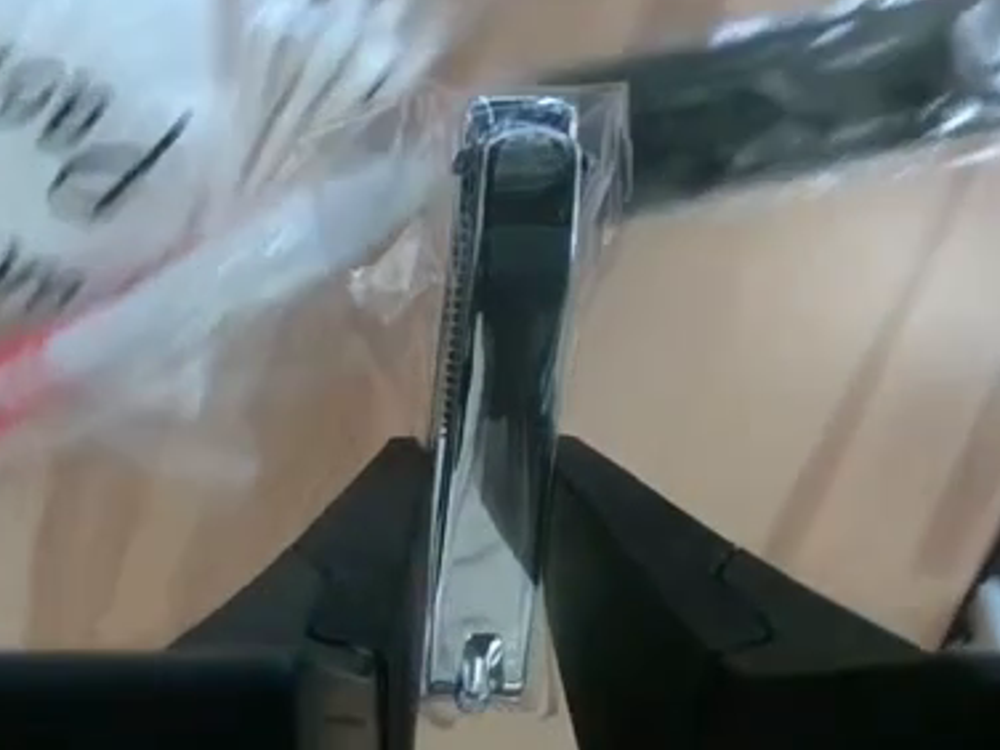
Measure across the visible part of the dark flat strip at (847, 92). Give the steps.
Real size ≈ 3.0 cm
Edges: (828, 7), (862, 158)
Apparent size = √((862 − 828)² + (158 − 7)²) = 155 px
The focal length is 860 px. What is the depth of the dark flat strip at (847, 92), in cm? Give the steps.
Distance from the camera = focal length × real size ÷ apparent size = 860 × 3.0 ÷ 155 = 16.6 cm
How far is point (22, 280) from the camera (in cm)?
12.8
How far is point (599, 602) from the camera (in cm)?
7.7
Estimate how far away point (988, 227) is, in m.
0.19
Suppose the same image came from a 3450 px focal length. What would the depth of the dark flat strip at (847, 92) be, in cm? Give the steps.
Distance from the camera = focal length × real size ÷ apparent size = 3450 × 3.0 ÷ 155 = 66.8 cm
